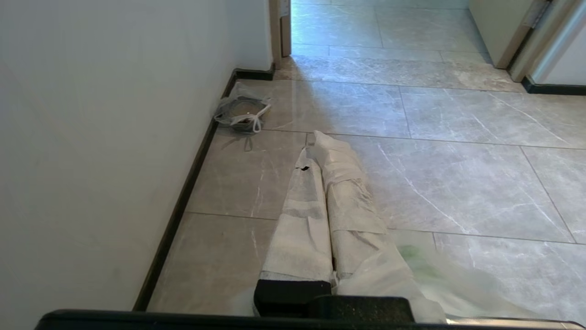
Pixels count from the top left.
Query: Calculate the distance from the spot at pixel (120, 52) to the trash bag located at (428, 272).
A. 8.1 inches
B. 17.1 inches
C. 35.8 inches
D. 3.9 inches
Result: C
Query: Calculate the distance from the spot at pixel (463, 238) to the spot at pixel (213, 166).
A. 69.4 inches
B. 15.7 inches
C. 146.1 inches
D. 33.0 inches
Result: D
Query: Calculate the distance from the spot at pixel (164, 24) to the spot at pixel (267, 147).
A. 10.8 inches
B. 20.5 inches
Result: B
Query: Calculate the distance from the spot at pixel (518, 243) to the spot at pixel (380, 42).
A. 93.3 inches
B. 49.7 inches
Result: B
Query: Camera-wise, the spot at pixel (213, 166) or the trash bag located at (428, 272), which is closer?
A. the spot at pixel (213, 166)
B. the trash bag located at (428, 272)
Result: B
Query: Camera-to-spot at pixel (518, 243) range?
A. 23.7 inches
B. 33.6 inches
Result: B
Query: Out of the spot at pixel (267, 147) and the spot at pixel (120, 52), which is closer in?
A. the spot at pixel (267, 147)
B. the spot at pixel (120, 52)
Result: B
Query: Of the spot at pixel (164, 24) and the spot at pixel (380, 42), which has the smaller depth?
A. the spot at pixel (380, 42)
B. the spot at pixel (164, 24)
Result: B
